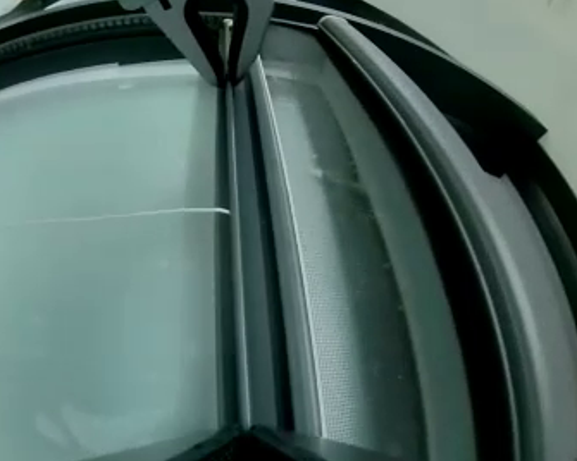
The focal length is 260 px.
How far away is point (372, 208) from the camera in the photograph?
0.279 m

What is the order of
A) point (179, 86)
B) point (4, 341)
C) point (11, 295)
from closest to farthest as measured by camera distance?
point (4, 341), point (11, 295), point (179, 86)

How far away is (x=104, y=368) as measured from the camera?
0.421 ft

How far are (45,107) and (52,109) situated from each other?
20 mm

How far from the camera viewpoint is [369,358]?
18.0 centimetres

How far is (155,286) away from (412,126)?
9.71 inches

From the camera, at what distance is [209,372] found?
0.488 feet

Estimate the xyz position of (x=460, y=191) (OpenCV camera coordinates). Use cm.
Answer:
(12.0, -3.2, 17.6)

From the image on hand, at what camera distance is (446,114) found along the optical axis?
0.590 meters

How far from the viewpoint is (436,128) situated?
0.730 feet

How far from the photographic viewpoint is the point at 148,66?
0.380m

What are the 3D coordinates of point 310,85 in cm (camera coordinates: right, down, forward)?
(4.0, -23.2, 41.3)

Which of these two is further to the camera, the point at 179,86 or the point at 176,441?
the point at 179,86

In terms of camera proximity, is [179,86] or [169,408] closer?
[169,408]

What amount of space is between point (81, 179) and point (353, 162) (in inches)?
11.74

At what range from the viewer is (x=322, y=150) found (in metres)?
0.323

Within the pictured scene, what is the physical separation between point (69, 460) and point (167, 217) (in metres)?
0.203
